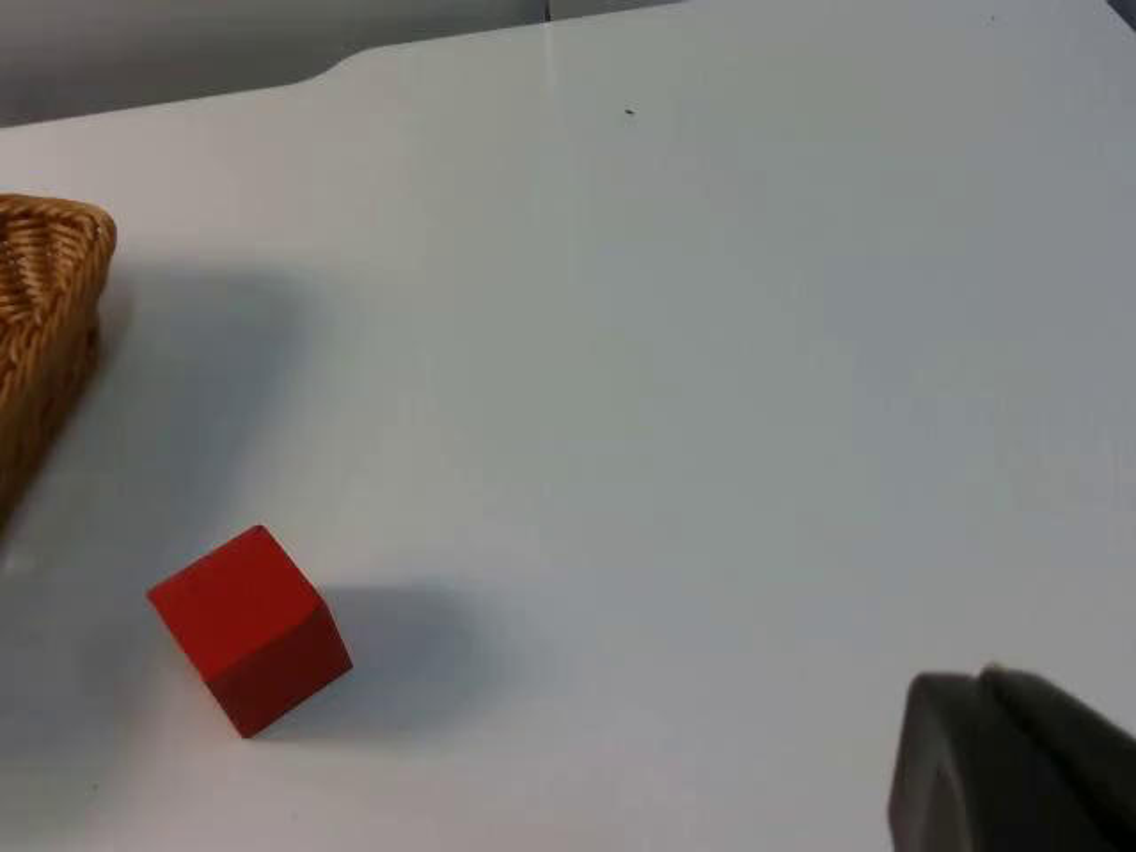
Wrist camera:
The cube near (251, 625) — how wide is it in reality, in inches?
I'd estimate 1.9 inches.
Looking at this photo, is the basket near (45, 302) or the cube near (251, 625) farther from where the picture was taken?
Farther: the basket
